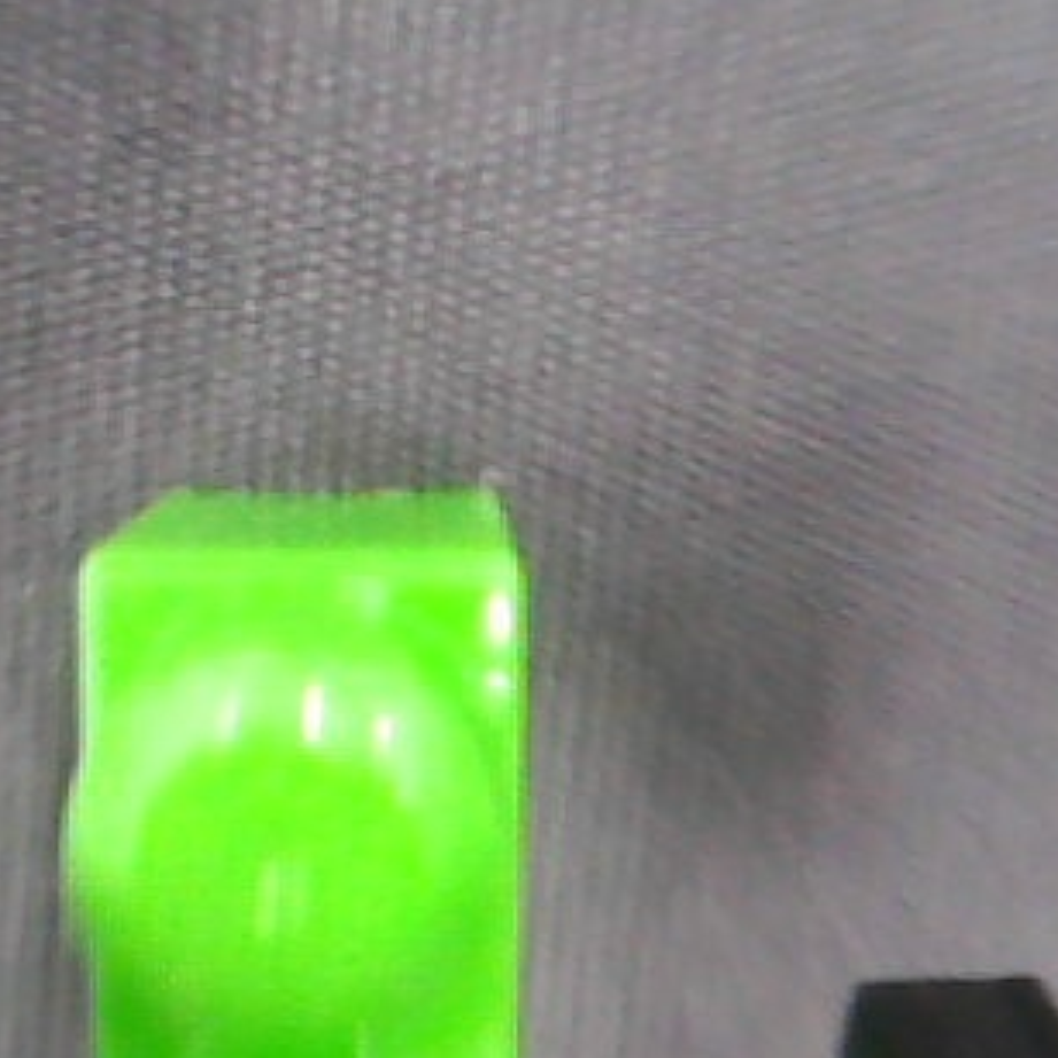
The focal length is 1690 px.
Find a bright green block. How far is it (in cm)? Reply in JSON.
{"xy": [294, 808], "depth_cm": 10.1}
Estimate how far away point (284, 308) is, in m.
0.141
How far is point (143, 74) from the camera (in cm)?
13.8
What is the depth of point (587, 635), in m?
0.145
